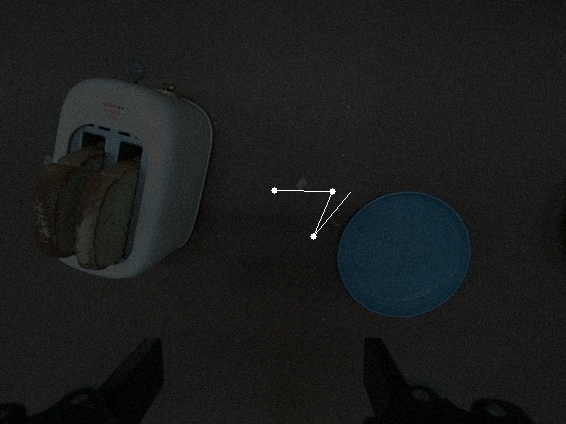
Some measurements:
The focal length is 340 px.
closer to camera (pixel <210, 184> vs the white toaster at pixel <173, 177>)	The white toaster at pixel <173, 177>.
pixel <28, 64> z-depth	504 mm.
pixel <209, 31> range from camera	483 mm.
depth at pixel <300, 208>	527 mm.
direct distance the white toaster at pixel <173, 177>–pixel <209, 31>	242 mm.
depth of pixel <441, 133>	495 mm.
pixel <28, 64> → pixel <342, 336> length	640 mm.
